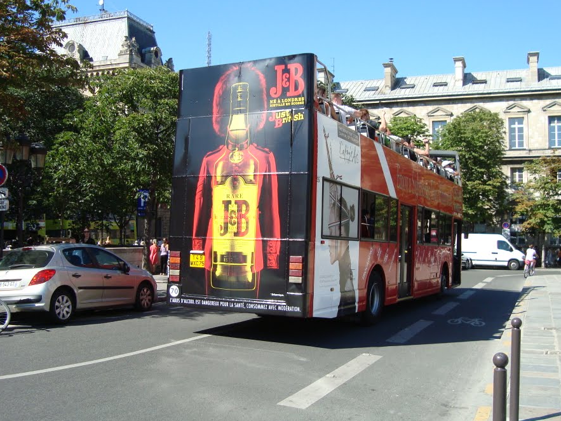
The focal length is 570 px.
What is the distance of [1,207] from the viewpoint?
514 inches

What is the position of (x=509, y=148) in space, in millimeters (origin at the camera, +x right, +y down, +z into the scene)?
(23178, -6248, 58156)

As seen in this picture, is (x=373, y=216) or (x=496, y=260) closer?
(x=373, y=216)

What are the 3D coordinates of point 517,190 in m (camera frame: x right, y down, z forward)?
(22.01, -1.89, 53.31)

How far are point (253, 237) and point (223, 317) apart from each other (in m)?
3.90

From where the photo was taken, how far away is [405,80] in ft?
216

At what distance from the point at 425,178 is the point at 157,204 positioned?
14720 millimetres

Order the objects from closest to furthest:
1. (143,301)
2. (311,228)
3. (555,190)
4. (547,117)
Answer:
1. (311,228)
2. (143,301)
3. (555,190)
4. (547,117)

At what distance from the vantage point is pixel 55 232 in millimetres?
47511

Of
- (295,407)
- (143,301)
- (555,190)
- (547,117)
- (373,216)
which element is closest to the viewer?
(295,407)

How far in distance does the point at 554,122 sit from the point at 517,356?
59.0 meters

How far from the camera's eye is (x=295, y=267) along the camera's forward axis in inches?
333

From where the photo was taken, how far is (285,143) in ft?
28.5

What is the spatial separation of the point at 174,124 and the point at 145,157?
1.59m

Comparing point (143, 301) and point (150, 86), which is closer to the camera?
point (143, 301)

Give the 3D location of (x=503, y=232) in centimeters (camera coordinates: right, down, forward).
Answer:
(2121, 205, 5459)

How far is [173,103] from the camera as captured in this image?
19831 millimetres

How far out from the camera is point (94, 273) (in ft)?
38.1

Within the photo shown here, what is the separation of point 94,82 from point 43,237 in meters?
22.4

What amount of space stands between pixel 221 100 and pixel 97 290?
4977mm

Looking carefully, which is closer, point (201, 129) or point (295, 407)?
point (295, 407)

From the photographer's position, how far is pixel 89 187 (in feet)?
70.6

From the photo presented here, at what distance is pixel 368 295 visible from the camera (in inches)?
422
